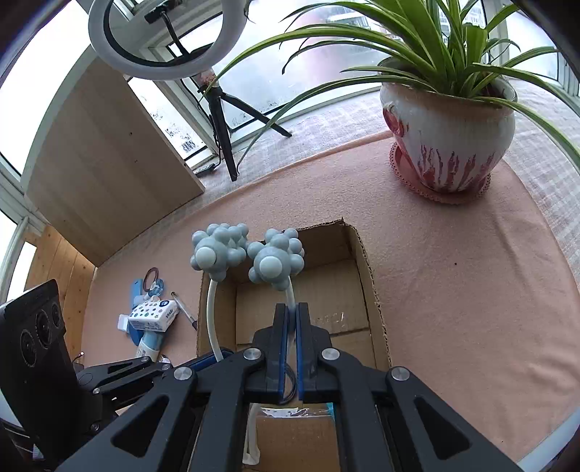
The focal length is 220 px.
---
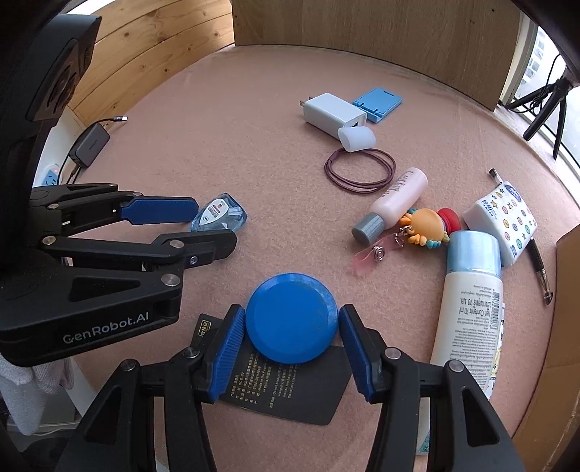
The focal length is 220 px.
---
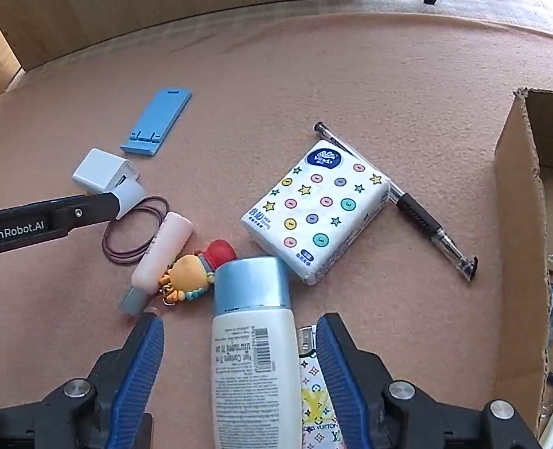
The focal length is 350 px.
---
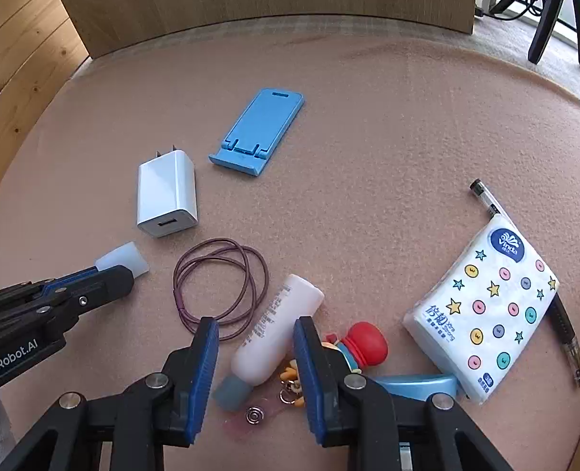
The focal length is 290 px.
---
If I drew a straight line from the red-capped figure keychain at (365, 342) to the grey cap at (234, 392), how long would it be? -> They're about 6.4 cm apart.
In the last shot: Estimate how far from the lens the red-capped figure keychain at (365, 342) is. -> Around 12.1 cm.
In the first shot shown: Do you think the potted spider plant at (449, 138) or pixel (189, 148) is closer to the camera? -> The potted spider plant at (449, 138) is closer.
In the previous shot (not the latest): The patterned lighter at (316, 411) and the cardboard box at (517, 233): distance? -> About 14.1 cm.
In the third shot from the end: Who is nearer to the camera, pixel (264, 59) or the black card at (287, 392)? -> The black card at (287, 392) is closer to the camera.
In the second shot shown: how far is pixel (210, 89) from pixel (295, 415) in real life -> Looks like 37.7 cm.
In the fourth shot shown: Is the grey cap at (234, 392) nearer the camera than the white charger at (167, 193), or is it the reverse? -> The grey cap, by the look of it.
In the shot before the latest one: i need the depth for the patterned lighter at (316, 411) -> Estimated at 16.0 cm.
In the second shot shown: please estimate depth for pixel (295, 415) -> Its depth is about 10.3 cm.
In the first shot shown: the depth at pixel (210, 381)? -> Looks like 6.6 cm.
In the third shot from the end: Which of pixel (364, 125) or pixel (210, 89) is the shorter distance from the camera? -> Pixel (364, 125) is nearer.
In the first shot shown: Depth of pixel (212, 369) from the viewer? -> The camera is 7.1 cm from pixel (212, 369).
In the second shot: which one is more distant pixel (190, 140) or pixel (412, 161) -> Pixel (190, 140), it's more distant.
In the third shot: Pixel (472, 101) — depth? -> Roughly 24.0 cm.
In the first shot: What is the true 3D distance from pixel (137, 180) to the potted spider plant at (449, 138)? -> The distance is about 54.2 cm.
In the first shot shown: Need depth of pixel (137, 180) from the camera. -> About 38.9 cm from the camera.
